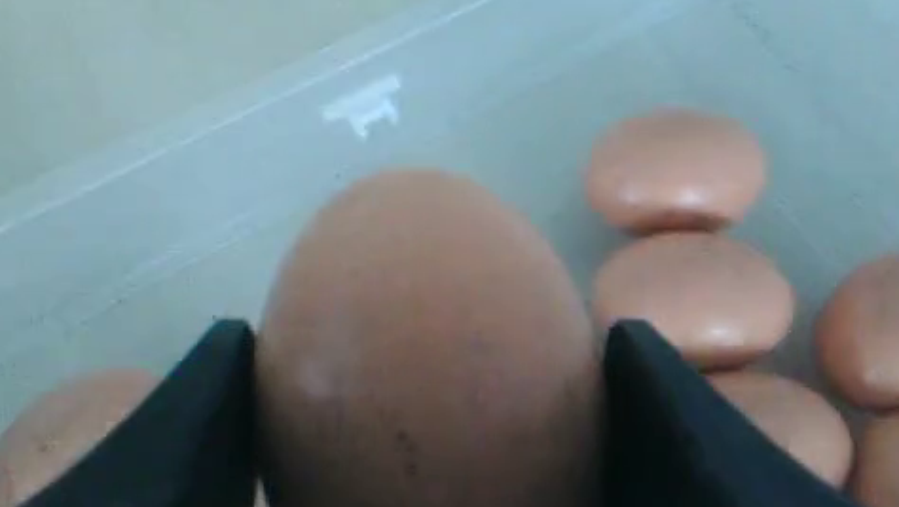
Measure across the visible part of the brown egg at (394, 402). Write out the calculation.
Physical size ≈ 3.8 cm
Opposite edges: (258, 402), (602, 402)
Apparent size = 602 - 258 = 344 px
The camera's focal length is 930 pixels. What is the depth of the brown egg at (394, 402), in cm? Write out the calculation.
Distance from the camera = focal length · physical size / apparent size = 930 · 3.8 / 344 = 10.3 cm
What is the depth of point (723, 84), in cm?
35.3
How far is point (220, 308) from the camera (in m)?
0.294
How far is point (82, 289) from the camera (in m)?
0.290
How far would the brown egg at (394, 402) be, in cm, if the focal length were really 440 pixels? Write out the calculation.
Distance from the camera = focal length · physical size / apparent size = 440 · 3.8 / 344 = 4.9 cm
